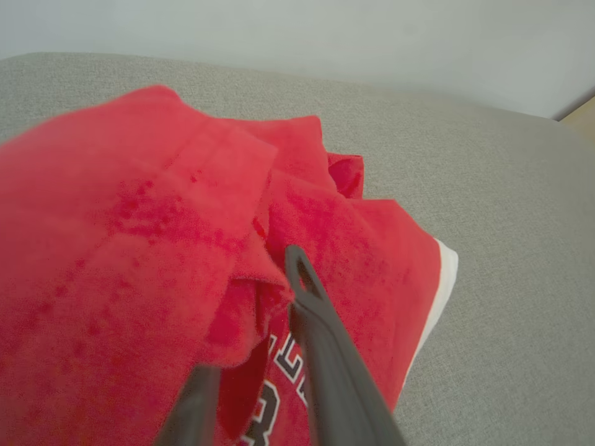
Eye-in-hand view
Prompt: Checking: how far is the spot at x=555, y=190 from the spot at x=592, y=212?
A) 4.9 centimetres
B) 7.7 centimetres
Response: A

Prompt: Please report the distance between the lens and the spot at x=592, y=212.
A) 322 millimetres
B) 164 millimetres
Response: A

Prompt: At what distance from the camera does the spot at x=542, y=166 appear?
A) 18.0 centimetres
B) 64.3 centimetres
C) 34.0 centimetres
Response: C

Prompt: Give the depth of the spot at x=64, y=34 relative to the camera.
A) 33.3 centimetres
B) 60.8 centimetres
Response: A

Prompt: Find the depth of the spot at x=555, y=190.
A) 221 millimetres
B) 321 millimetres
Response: B

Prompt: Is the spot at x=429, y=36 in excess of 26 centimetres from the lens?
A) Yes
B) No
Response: A

